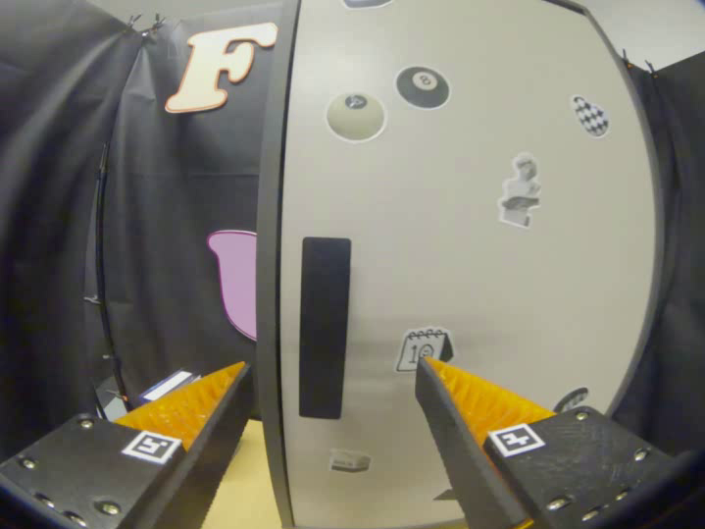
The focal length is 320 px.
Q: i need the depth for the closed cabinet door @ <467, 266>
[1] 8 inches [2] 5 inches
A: [1] 8 inches
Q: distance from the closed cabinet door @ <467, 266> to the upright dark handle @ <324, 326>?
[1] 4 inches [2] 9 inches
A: [1] 4 inches
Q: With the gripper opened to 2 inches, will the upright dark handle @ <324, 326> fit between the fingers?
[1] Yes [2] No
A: [1] Yes
